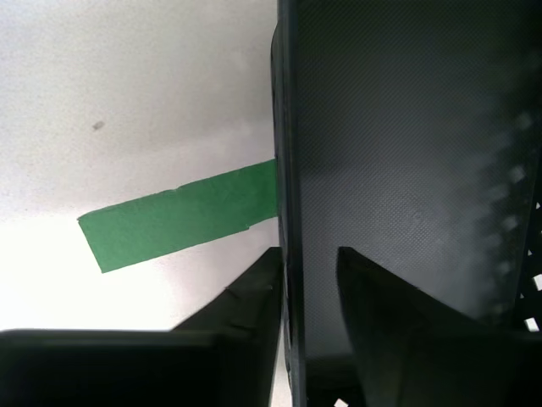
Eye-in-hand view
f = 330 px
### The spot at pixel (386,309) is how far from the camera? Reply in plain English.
The spot at pixel (386,309) is at a depth of 7 cm.

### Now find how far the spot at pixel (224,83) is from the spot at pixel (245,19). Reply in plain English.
The distance separating the spot at pixel (245,19) and the spot at pixel (224,83) is roughly 3 cm.

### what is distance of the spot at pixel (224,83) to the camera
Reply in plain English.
The distance from the camera to the spot at pixel (224,83) is 14 cm.

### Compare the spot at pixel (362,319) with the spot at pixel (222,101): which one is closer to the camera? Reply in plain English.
In the depth comparison of the spot at pixel (362,319) and the spot at pixel (222,101), the closer one is the spot at pixel (362,319).

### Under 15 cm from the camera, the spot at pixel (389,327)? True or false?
True.

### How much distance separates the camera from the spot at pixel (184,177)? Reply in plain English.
The image puts the spot at pixel (184,177) at a depth of 14 cm.

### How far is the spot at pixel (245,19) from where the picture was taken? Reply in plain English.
The spot at pixel (245,19) is at a depth of 13 cm.

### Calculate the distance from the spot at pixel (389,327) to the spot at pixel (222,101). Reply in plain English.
Measured point to point, the spot at pixel (389,327) and the spot at pixel (222,101) are 11 cm apart.

